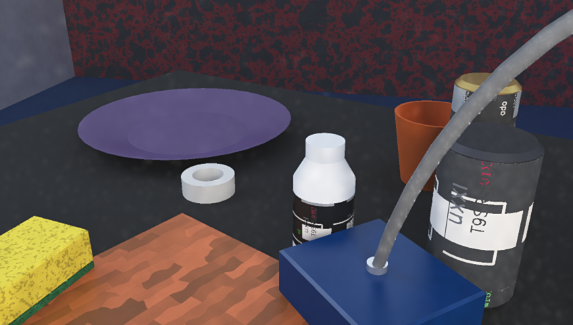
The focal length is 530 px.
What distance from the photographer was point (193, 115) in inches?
29.52

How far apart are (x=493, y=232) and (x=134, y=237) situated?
29.3 cm

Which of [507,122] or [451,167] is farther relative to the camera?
[507,122]

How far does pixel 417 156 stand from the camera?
1.741 feet

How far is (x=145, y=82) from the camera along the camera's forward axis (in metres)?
0.92

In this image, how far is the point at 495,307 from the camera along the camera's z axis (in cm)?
38.1

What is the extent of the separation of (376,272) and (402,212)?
0.198 feet

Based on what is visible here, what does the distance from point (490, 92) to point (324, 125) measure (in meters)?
0.48

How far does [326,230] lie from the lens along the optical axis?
0.41 meters

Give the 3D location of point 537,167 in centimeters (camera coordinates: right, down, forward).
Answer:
(16.0, 0.3, 33.7)

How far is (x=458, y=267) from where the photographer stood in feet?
1.20

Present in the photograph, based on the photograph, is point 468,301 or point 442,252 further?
point 442,252

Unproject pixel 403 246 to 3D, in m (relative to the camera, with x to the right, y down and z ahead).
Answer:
(0.084, 0.061, 0.380)

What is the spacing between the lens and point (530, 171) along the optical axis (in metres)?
0.33

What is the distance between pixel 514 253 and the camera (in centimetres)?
36.0

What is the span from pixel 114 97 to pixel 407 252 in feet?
2.01
